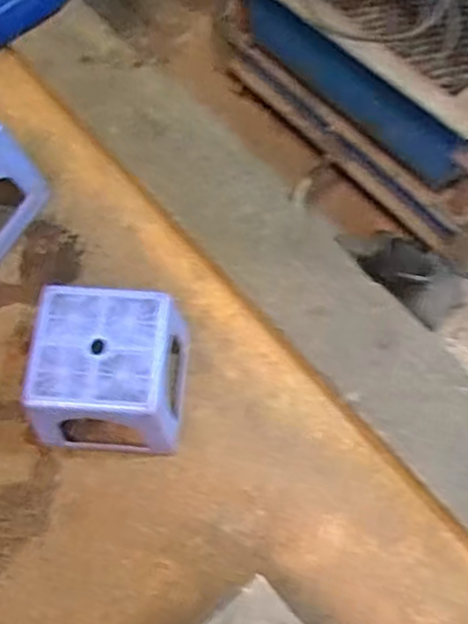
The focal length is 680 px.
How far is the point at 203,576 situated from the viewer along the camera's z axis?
114.3 cm

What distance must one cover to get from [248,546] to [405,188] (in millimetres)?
765

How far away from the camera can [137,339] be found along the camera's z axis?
110.8 cm

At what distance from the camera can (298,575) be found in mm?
1141

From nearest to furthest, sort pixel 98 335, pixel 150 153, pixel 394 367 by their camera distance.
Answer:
pixel 98 335, pixel 394 367, pixel 150 153

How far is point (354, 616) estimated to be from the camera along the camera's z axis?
1.116 metres

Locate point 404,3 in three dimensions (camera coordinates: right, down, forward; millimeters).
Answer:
(317, -575, 1278)

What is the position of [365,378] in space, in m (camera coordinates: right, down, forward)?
(0.240, 0.123, 1.232)

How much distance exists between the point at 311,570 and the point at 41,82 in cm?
120.6

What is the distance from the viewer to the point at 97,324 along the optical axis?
111.6cm

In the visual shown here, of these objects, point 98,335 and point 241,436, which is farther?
point 241,436

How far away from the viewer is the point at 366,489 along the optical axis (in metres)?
1.197

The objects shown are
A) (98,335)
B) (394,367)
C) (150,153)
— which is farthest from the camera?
(150,153)

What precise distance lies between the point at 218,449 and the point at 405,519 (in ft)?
1.158

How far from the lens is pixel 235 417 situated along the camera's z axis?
1.256 metres

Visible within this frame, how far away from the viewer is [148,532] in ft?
3.870

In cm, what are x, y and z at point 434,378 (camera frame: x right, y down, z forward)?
(36.5, 12.3, 122.8)

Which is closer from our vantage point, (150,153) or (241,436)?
(241,436)

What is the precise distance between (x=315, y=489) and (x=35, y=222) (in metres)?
0.796

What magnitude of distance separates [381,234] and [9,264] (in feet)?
2.670

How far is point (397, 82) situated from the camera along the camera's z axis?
1.175 metres

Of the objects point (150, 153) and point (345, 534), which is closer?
point (345, 534)

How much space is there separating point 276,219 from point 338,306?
232 millimetres
